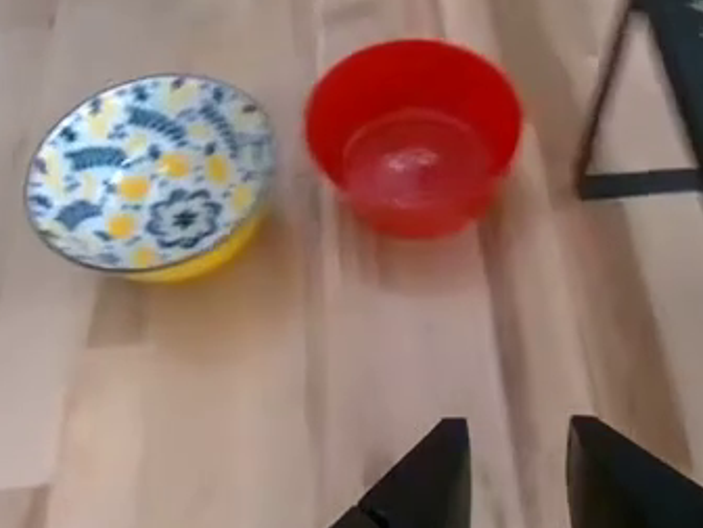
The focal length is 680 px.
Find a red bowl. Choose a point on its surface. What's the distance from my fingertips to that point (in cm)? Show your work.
Where the fingertips would meet: pixel (522, 444), depth ≈ 10.9 cm
Red bowl: pixel (413, 118), depth ≈ 42.3 cm
Forward = object depth - fingertip depth = 42.3 - 10.9 = 31.4 cm
Right of the fingertips ≈ -3.8 cm
Down from the fingertips ≈ -15.0 cm
Straight-line distance = √(forward² + right² + down²) = √(31.4² + (-3.8)² + (-15.0)²) = 35.0 cm
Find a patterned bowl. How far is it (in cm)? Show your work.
Location: (151, 168)
Edges: (125, 275), (175, 75)
Apparent size = √((175 - 125)² + (275 - 75)²) = 206 px
Physical size ≈ 11.3 cm
Depth = focal length · physical size / apparent size = 680 · 11.3 / 206 = 37.3 cm
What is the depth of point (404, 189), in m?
0.402
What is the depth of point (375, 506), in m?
0.073
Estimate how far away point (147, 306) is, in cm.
36.9
